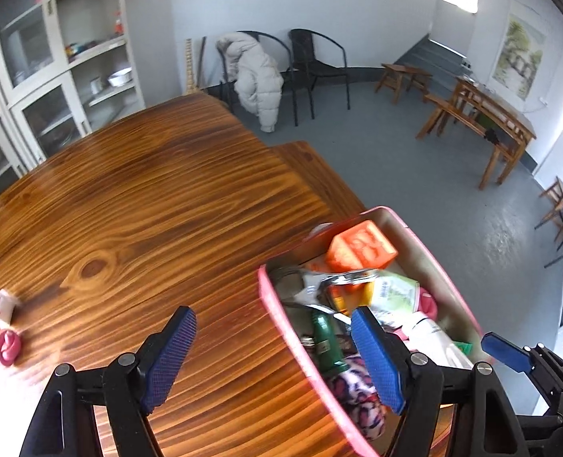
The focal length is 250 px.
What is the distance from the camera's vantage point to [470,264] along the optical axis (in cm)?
121.9

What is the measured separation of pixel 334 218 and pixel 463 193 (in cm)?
191.4

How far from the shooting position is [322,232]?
25.1cm

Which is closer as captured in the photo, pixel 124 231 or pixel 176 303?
pixel 176 303

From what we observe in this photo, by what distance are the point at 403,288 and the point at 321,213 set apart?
160mm

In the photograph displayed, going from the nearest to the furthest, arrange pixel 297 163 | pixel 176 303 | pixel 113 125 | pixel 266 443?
1. pixel 266 443
2. pixel 176 303
3. pixel 113 125
4. pixel 297 163

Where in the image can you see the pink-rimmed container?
(293, 346)

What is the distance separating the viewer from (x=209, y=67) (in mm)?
1598

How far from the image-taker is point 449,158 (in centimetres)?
189.4

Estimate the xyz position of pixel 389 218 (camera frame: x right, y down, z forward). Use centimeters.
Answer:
(13.2, -1.4, 28.2)

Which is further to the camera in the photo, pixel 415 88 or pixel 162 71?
pixel 415 88

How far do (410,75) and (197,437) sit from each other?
3.904 m

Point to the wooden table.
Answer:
(129, 210)

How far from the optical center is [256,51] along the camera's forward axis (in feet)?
4.427

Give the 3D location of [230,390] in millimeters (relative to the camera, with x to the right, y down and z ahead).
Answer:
(-50, 158, 201)

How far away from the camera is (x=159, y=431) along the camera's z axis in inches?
6.37

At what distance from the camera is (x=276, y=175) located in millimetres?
386

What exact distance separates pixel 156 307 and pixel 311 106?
6.760ft

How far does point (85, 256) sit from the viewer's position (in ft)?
0.894

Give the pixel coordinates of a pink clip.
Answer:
(9, 346)

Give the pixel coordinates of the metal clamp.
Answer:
(333,280)
